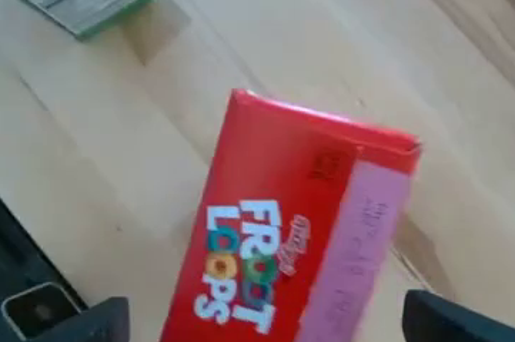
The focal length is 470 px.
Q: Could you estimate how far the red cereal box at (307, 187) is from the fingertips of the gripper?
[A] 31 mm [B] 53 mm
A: [A]
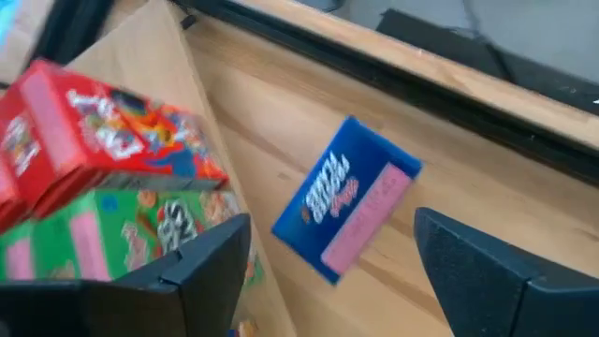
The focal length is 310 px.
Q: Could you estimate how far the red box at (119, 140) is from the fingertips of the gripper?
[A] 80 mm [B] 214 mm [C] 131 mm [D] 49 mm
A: [C]
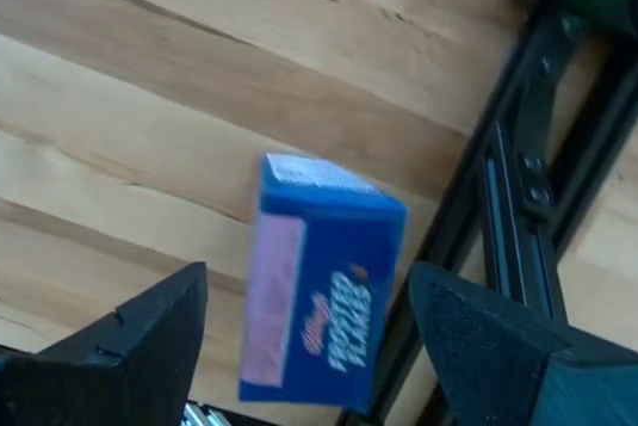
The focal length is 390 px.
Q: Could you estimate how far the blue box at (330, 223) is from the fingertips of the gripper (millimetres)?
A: 19 mm
